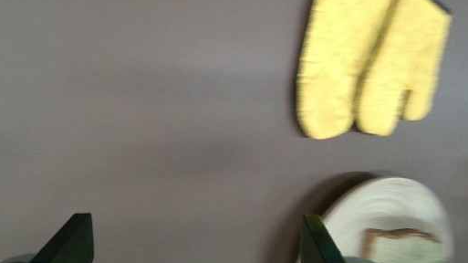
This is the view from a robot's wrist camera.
> State the distance between the gripper fingertips and the plate at pixel column 362, row 217. In metres, please. Round it. Just the number.
0.44
